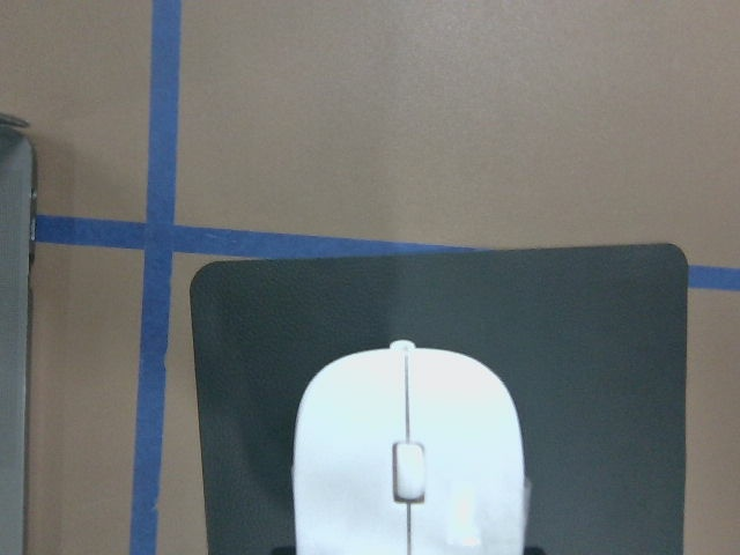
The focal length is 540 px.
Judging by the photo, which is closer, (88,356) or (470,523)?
(470,523)

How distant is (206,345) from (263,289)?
0.030 m

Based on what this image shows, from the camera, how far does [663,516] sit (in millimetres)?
243

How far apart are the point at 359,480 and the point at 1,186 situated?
15.8 centimetres

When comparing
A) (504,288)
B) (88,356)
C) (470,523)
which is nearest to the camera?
(470,523)

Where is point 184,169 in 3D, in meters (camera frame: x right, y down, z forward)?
(-0.070, -0.041, 0.201)

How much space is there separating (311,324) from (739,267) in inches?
7.56

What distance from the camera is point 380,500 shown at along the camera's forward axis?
0.438 feet

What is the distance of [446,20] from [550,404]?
164mm

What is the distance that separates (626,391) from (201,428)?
180mm

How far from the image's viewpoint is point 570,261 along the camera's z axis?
0.745 ft

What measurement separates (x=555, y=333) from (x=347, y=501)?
130 mm

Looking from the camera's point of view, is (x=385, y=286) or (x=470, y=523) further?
(x=385, y=286)

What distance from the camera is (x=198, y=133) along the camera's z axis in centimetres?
20.1

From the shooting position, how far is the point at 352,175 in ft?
0.692

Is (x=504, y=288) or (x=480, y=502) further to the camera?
(x=504, y=288)

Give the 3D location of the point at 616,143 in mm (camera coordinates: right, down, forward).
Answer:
(104, -57, 227)

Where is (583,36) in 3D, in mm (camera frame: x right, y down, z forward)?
(88, -101, 221)

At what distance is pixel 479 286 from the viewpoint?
0.727 ft

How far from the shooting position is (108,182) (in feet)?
0.648

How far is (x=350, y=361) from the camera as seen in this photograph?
0.451ft

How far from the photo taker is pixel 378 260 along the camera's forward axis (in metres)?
0.215

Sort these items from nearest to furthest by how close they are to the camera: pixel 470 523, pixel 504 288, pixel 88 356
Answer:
pixel 470 523 < pixel 88 356 < pixel 504 288
